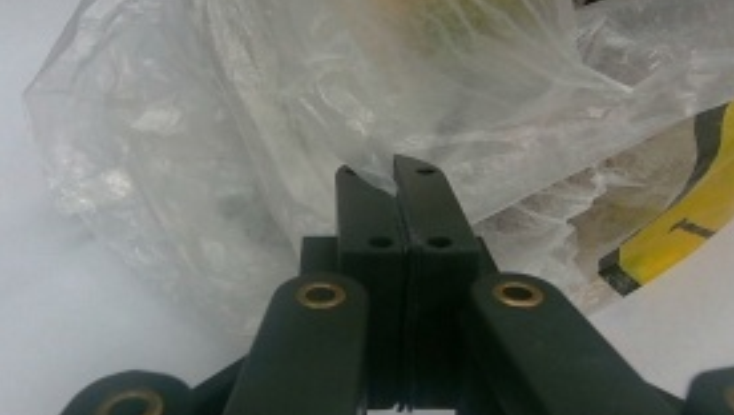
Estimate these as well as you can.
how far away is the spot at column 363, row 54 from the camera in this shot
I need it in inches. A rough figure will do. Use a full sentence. The depth at the spot at column 363, row 54 is 7 inches.
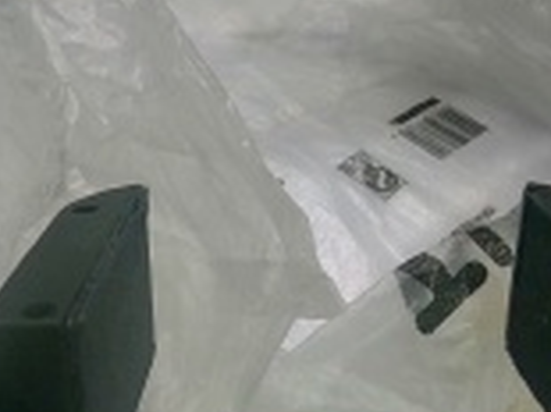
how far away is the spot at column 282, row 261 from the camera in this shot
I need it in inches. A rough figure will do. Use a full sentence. The depth at the spot at column 282, row 261 is 5 inches.
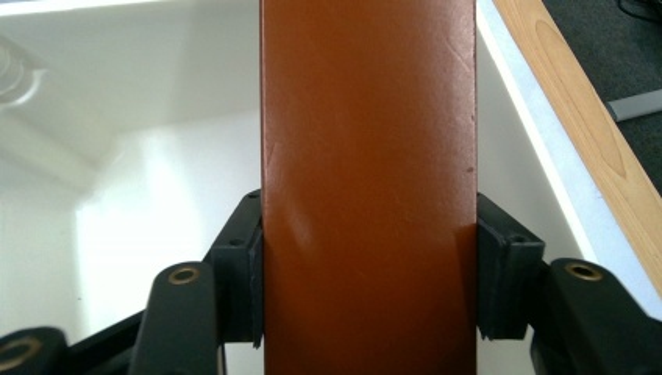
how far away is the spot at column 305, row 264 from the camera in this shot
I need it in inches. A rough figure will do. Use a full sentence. The depth at the spot at column 305, row 264 is 3 inches.
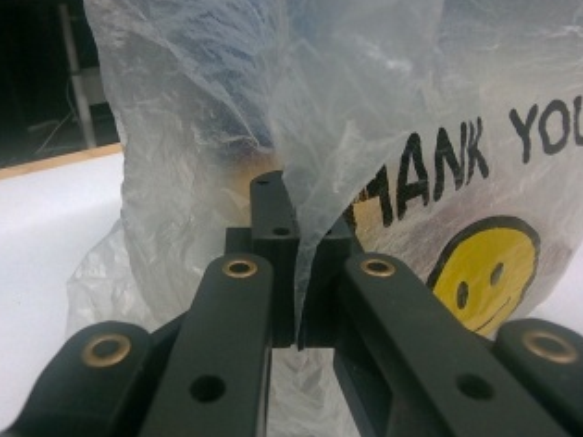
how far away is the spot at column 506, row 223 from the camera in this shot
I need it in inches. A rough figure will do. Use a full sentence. The depth at the spot at column 506, row 223 is 7 inches.
